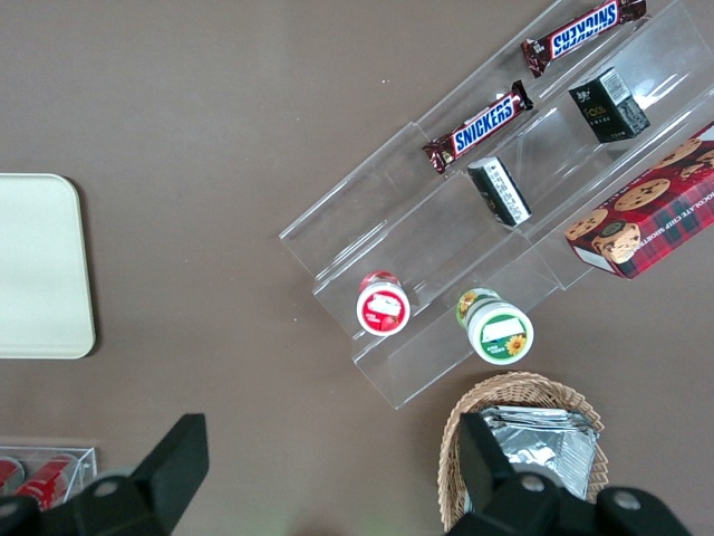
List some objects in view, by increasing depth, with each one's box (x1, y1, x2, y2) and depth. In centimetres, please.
- white red-labeled container: [456, 288, 533, 365]; 36.5 cm
- white red-labeled container: [356, 271, 411, 336]; 39.5 cm
- chocolate candy bar: [467, 157, 531, 227]; 42.9 cm
- chocolate candy bar: [422, 80, 532, 174]; 49.4 cm
- silver foil package: [480, 406, 599, 499]; 57.8 cm
- clear plastic bin: [281, 0, 714, 408]; 58.8 cm
- round wicker basket: [437, 372, 608, 532]; 61.6 cm

